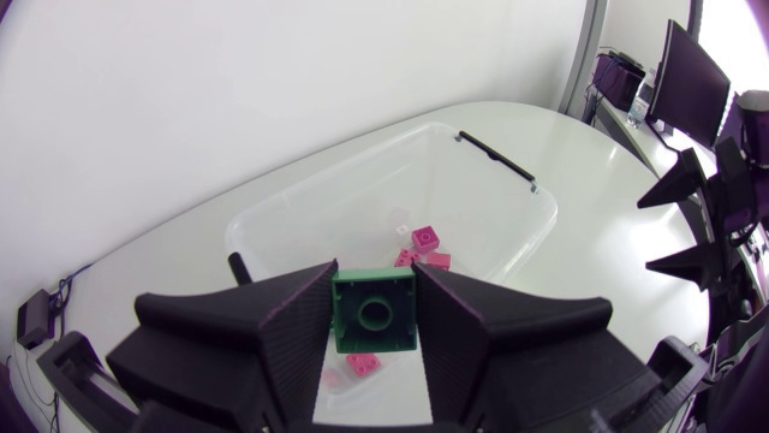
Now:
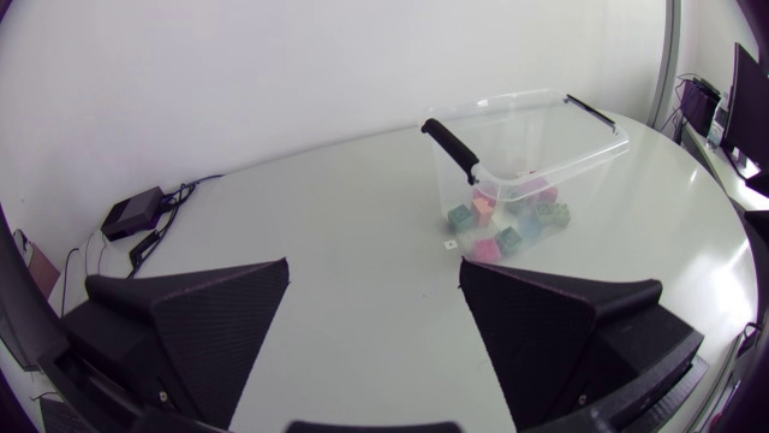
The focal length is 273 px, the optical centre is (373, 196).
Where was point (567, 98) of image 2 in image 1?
[460, 136]
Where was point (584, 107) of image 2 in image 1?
[487, 153]
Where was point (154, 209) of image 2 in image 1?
[47, 316]
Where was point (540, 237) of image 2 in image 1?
hidden
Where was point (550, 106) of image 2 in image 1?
[437, 147]
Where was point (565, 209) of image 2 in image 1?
hidden
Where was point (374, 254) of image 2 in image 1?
hidden
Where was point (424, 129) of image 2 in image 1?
[235, 263]
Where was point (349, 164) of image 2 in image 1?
[199, 243]
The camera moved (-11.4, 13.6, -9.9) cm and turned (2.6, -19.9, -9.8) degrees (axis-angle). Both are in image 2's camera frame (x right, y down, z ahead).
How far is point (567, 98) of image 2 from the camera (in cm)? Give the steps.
Match in image 1: (460, 136)
Lens distortion: too large to triangulate
Estimated depth ≈ 35.4 cm
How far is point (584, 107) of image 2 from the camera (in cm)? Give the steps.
Match in image 1: (487, 153)
Lens distortion: too large to triangulate
Estimated depth ≈ 32.4 cm
